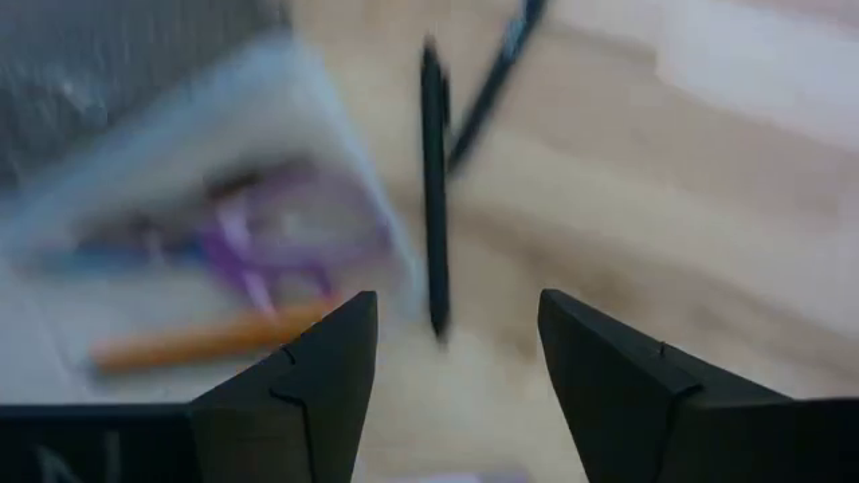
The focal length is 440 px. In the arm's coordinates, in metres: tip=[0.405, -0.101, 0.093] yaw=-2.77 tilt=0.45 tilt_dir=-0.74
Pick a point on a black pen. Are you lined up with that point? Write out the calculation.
Black pen: pixel (432, 189)
Going straight down, the gripper lands at: (496, 289)
Gap right in the picture: about -0.031 m
Gap up in the picture: about 0.048 m
Picture right, in the arm's axes = (cos(yaw), sin(yaw)) = (cos(-2.77), sin(-2.77)) = (-0.932, -0.363)
Picture up, in the arm's axes = (-sin(yaw), cos(yaw)) = (0.363, -0.932)
Move = gap right * picture right + gap up * picture up = -0.031 * (-0.932, -0.363) + 0.048 * (0.363, -0.932) = (0.046, -0.033) m
Target = tip + move = (0.405, -0.101) + (0.046, -0.033) = (0.451, -0.134) m
Length of the move = sqrt(0.046^2 + (-0.033)^2) = 0.057 m
Lined up (within 0.02 m)? 0.057 >= 0.02, so no
